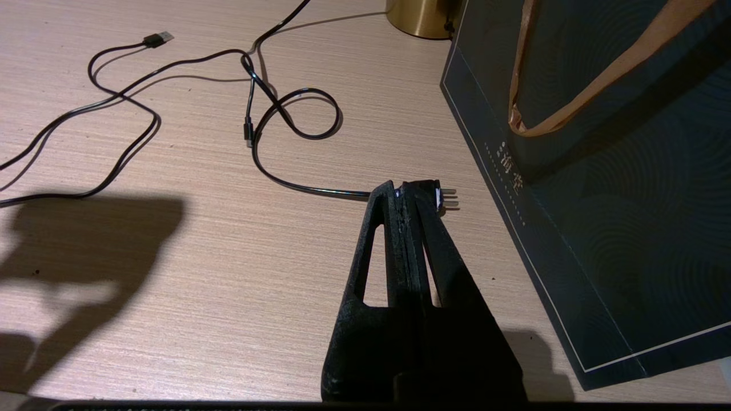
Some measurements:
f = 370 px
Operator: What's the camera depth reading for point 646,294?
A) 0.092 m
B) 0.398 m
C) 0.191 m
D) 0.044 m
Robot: C)
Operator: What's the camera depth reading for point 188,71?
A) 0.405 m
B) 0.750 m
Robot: A)
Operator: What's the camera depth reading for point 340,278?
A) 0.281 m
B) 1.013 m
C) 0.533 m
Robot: A)
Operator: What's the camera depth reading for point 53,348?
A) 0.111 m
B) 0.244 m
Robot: B)
